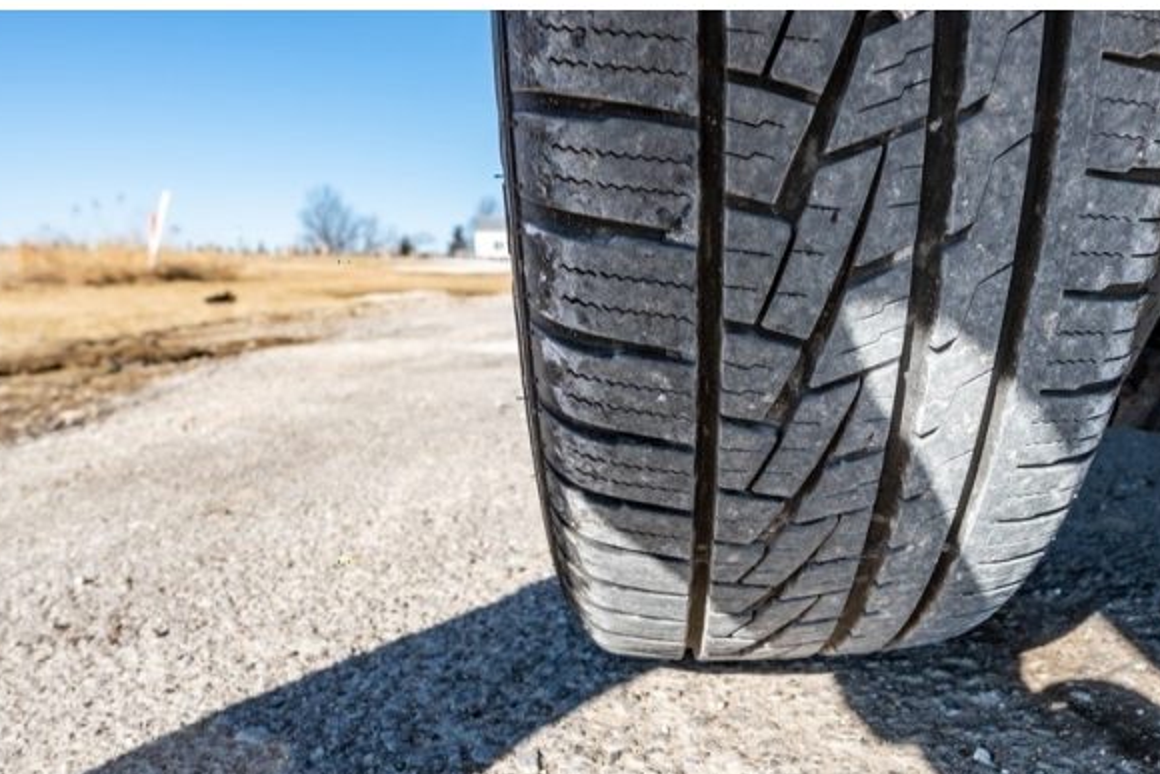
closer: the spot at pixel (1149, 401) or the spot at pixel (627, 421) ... The spot at pixel (627, 421)
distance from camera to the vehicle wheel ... 39.7 cm
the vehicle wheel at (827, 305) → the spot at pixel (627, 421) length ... 8.7 cm
